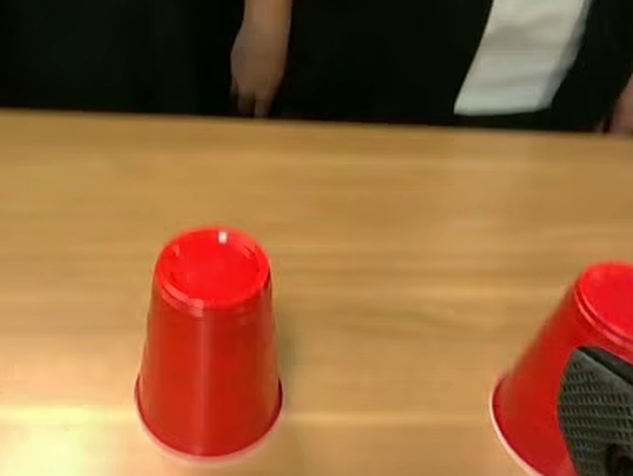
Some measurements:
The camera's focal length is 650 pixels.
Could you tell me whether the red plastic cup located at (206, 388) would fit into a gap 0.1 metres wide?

Yes.

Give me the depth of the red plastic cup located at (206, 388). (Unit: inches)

13.9

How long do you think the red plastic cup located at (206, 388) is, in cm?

13.3

